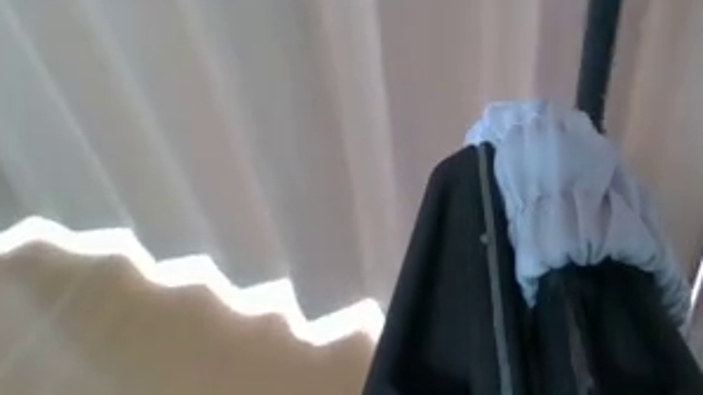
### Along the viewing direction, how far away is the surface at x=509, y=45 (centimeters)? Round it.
79 cm

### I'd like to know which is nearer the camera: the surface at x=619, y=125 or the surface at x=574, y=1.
the surface at x=574, y=1

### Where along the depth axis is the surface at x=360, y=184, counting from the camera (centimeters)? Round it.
111 cm

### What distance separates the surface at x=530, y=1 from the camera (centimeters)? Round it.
73 cm

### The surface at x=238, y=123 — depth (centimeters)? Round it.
110 cm

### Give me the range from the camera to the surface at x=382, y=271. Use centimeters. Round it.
126 cm

